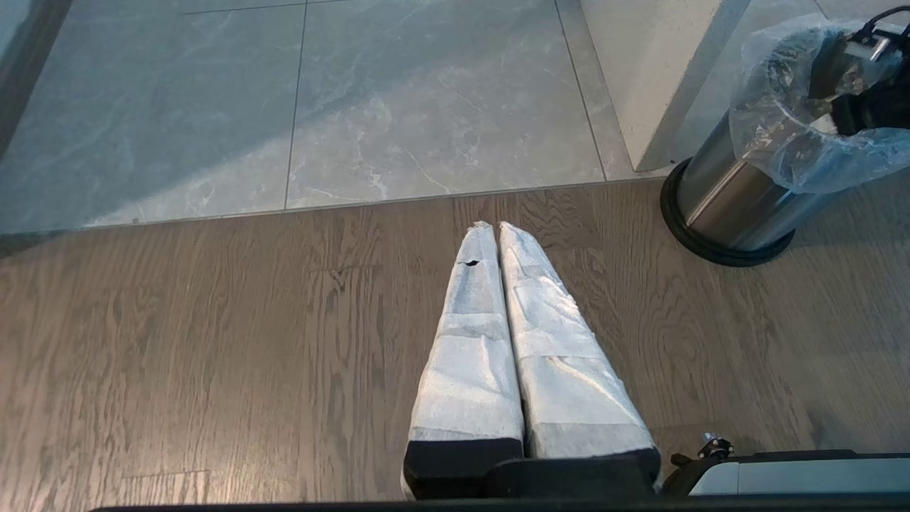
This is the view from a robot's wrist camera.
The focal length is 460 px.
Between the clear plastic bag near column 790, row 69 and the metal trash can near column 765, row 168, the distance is twelve centimetres.
